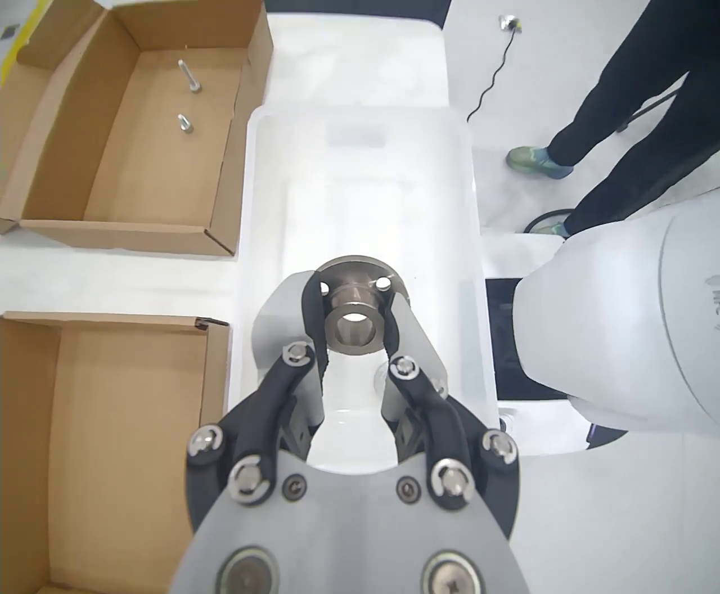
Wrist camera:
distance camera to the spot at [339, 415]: 28.2 cm.
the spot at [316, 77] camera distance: 35.9 cm.
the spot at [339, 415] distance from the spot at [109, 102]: 49.7 cm.
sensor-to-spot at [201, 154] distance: 33.3 cm.
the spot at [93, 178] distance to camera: 32.1 cm.
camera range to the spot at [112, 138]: 33.5 cm.
